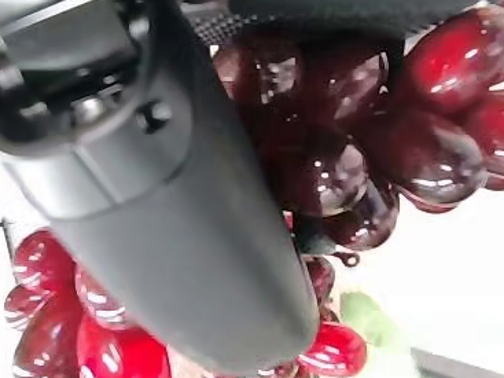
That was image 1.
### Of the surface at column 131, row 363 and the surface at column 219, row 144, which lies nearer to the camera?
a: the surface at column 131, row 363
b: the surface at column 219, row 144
b

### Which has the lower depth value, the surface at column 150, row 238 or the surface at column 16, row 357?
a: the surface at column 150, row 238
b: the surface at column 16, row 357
a

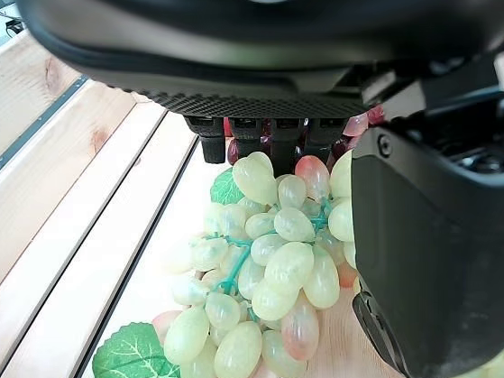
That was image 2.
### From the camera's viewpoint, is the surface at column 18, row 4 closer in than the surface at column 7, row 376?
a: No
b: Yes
b

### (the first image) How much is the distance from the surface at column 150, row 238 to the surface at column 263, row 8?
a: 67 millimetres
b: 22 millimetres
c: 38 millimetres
c

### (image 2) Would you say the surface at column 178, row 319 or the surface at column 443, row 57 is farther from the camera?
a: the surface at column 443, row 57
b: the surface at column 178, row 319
b

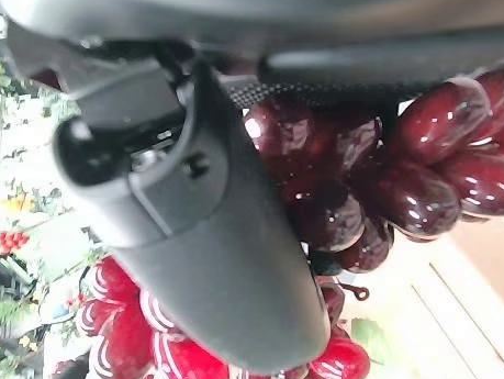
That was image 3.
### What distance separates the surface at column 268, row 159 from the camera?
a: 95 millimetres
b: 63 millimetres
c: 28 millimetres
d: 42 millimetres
a

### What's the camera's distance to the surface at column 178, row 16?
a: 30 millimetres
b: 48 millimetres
b

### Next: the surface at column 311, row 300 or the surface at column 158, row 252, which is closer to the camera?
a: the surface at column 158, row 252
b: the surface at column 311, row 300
a

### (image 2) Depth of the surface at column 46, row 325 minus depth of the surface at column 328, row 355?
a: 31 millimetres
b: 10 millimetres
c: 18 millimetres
a

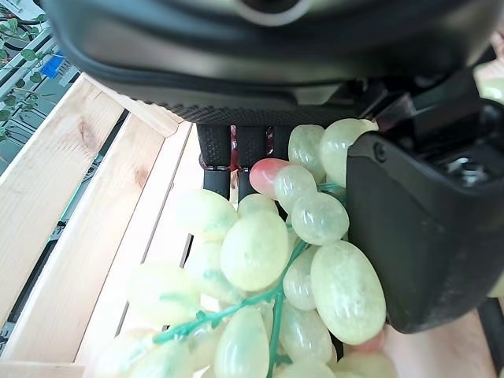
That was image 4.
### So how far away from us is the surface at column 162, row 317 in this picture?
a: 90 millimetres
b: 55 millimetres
a

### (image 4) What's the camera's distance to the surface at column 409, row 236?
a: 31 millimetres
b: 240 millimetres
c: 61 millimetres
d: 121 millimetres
c

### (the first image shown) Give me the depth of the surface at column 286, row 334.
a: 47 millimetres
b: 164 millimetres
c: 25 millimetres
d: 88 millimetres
d

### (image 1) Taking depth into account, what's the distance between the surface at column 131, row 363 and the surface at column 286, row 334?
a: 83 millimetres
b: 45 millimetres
b

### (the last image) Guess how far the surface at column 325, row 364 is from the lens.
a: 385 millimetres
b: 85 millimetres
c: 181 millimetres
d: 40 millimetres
b

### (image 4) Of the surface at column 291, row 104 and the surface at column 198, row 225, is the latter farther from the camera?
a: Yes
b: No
a

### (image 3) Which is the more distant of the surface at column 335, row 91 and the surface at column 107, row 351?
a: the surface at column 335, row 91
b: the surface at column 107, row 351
b

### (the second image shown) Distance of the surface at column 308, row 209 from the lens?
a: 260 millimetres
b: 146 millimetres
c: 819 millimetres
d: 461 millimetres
b

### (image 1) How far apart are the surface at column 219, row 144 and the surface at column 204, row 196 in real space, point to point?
8 millimetres.

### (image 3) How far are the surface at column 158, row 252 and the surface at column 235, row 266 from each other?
15 millimetres.

